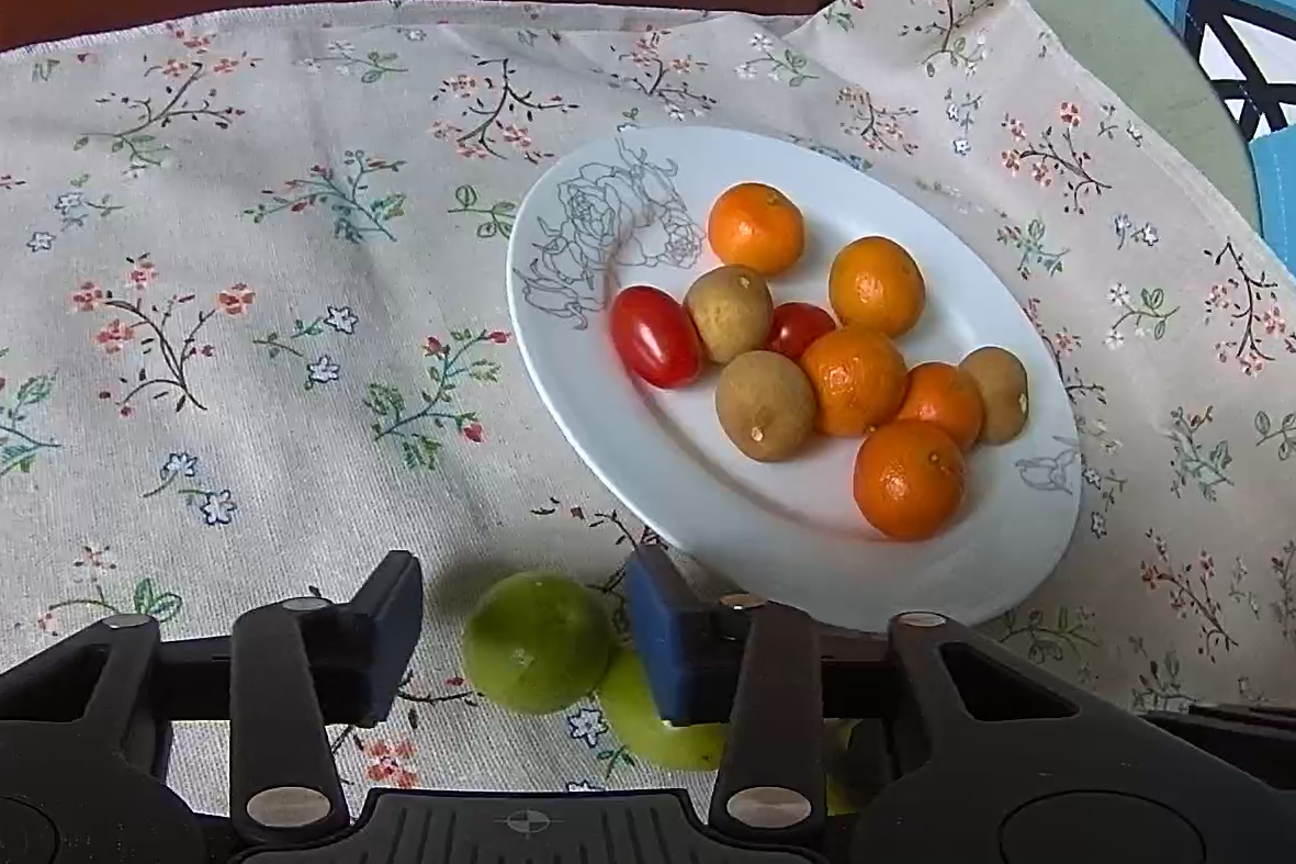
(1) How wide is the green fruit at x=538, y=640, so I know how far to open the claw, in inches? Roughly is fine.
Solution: about 1 inch
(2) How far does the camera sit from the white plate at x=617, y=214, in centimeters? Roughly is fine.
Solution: about 26 centimeters
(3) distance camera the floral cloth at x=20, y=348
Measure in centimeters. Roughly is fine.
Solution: about 19 centimeters
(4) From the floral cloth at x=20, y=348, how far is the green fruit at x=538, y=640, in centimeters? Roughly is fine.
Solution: about 16 centimeters
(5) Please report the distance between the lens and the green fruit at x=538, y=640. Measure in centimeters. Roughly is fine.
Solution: about 15 centimeters
